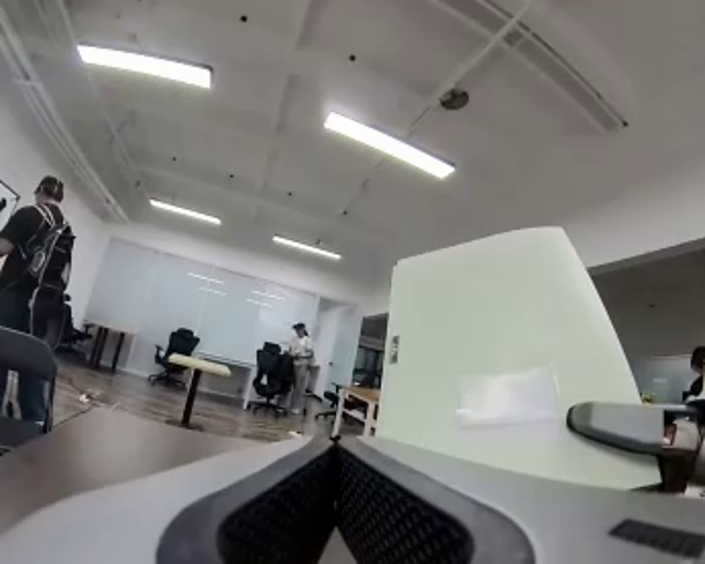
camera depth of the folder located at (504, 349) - 0.3 m
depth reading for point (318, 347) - 6.1 m
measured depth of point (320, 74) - 2.8 m
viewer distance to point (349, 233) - 6.0 m
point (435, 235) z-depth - 5.0 m
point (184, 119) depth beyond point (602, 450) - 3.4 m
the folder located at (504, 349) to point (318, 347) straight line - 6.0 m
